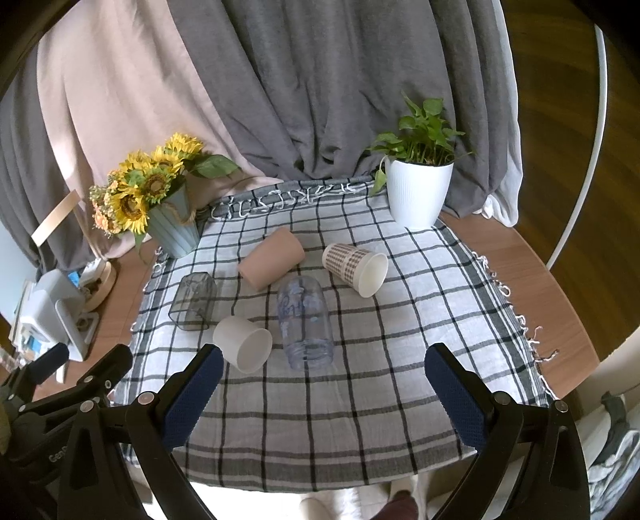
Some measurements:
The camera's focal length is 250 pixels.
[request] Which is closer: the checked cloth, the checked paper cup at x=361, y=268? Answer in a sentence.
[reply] That would be the checked cloth.
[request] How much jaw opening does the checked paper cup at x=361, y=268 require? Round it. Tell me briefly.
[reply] Somewhere near 0.06 m.
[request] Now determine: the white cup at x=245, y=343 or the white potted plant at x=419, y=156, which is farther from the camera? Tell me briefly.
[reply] Looks like the white potted plant.
